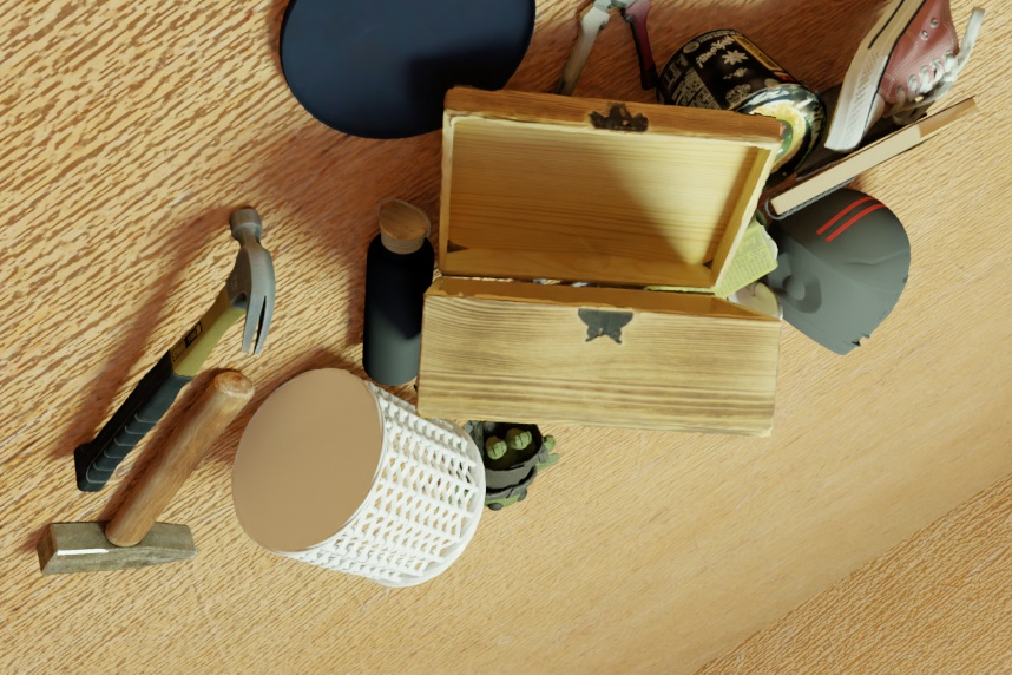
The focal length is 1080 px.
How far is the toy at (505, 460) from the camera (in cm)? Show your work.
Edge pixels: (472, 441), (555, 441)
Physical span across the view ≈ 10.4 cm
Apparent span = 555 - 472 = 83 px
Depth = focal length * physical span / apparent span = 1080 * 10.4 / 83 = 135.3 cm
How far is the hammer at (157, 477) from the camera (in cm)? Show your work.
Edge pixels: (44, 574), (252, 382)
Physical span across the view ≈ 28.6 cm
Apparent span = sqrt((252 - 44)^2 + (574 - 382)^2) = 283 px
Depth = focal length * physical span / apparent span = 1080 * 28.6 / 283 = 109.1 cm
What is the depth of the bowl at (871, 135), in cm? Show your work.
Edge pixels: (794, 167), (923, 108)
Physical span across the view ≈ 14.5 cm
Apparent span = sqrt((923 - 794)^2 + (167 - 108)^2) = 142 px
Depth = focal length * physical span / apparent span = 1080 * 14.5 / 142 = 110.3 cm
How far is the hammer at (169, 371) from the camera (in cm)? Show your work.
Edge pixels: (260, 218), (80, 489)
Physical span across the view ≈ 28.3 cm
Apparent span = sqrt((260 - 80)^2 + (489 - 218)^2) = 325 px
Depth = focal length * physical span / apparent span = 1080 * 28.3 / 325 = 94.0 cm
